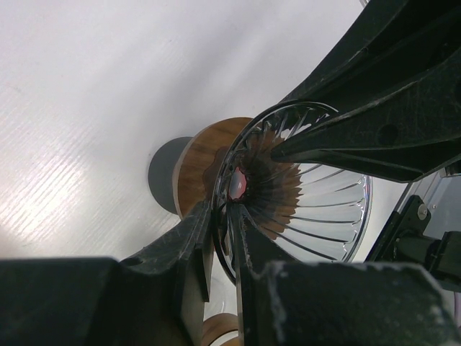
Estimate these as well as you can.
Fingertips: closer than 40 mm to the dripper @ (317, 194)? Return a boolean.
False
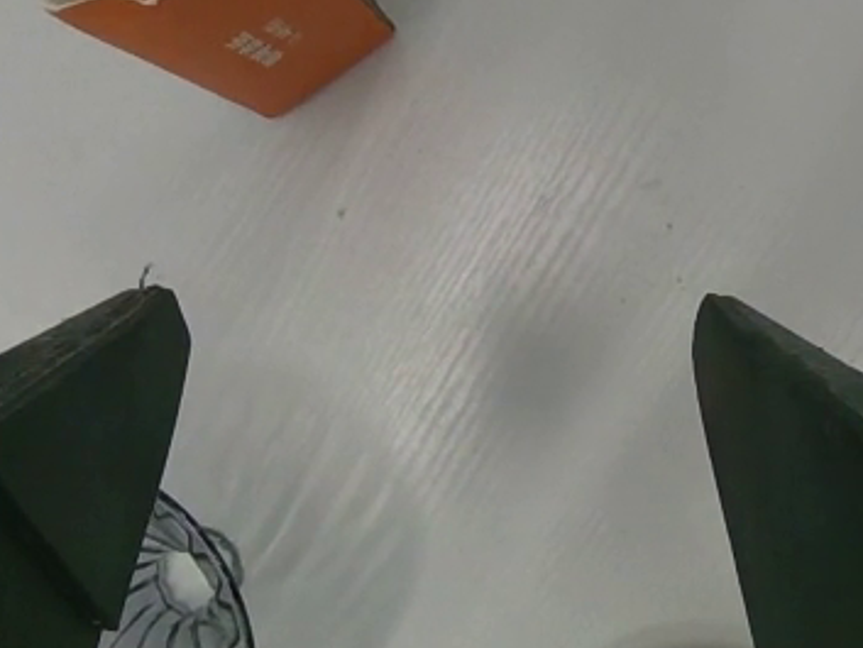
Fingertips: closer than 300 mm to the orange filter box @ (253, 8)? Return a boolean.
True
